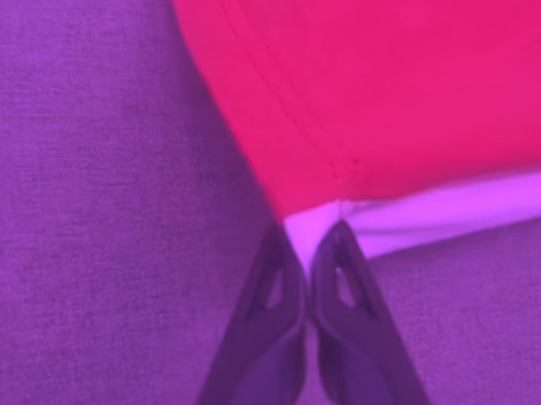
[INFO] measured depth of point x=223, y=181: 18 cm
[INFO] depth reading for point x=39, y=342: 16 cm
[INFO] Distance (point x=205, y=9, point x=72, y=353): 10 cm
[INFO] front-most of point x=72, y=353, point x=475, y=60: point x=72, y=353
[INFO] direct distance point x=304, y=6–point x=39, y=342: 12 cm
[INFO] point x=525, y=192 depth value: 18 cm
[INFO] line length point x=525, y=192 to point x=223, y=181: 9 cm
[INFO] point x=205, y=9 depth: 16 cm
